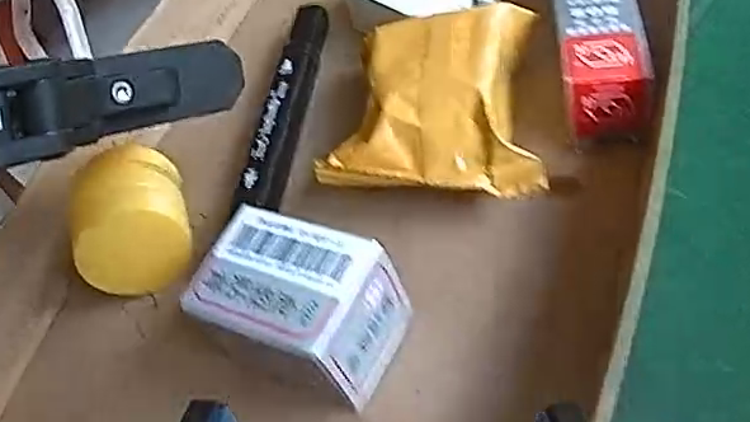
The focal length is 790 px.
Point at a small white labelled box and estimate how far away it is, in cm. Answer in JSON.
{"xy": [311, 298], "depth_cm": 19.1}
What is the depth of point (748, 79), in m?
0.248
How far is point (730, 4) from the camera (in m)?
0.275
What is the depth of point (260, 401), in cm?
21.9
